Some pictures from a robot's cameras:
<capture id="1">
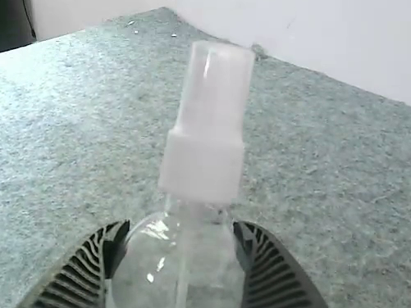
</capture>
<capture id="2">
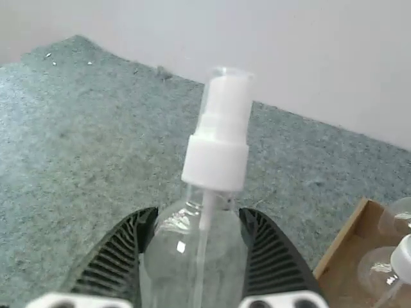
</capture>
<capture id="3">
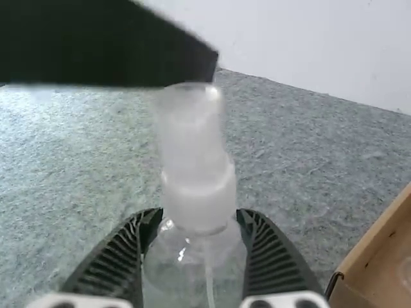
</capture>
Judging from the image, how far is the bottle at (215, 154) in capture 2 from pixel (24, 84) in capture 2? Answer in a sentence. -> The distance is about 0.583 m.
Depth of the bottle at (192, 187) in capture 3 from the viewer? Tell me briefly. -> Looks like 0.115 m.
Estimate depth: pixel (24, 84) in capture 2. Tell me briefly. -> Maybe 0.554 m.
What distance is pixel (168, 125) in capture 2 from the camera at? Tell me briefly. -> Approximately 0.475 m.
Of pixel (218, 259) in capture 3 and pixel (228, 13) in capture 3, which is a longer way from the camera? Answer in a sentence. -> I think pixel (228, 13) in capture 3.
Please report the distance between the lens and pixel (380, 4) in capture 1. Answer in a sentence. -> Pixel (380, 4) in capture 1 sits about 0.472 m away.
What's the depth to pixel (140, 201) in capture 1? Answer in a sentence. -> That's 0.292 m.
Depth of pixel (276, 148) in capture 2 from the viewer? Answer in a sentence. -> That's 0.474 m.
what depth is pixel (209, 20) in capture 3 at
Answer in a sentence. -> It's roughly 0.465 m from the lens.
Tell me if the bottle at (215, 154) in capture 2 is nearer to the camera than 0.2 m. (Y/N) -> Y
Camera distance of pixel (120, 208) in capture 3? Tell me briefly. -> 0.258 m or so.
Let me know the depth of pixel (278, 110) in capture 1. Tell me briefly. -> 0.462 m, roughly.
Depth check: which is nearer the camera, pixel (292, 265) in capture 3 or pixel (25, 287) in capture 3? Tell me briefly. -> Closer: pixel (292, 265) in capture 3
